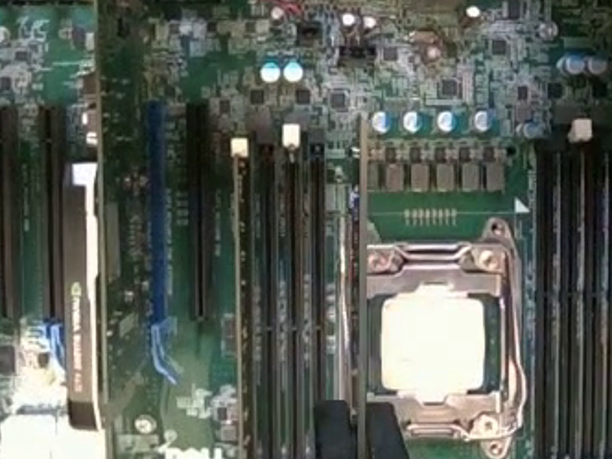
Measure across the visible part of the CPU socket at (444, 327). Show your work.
Actual size ≈ 8.2 cm
Edge pixels: (441, 242), (450, 438)
Size in the image = √((450 − 441)² + (438 − 242)²) = 196 px
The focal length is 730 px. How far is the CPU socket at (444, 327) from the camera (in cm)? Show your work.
Depth = focal length × actual size ÷ size in the image = 730 × 8.2 ÷ 196 = 30.5 cm
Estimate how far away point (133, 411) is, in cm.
30.9
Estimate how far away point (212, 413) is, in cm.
30.9
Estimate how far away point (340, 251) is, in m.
0.302
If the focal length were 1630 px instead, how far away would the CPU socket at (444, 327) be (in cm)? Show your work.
Depth = focal length × actual size ÷ size in the image = 1630 × 8.2 ÷ 196 = 68.2 cm
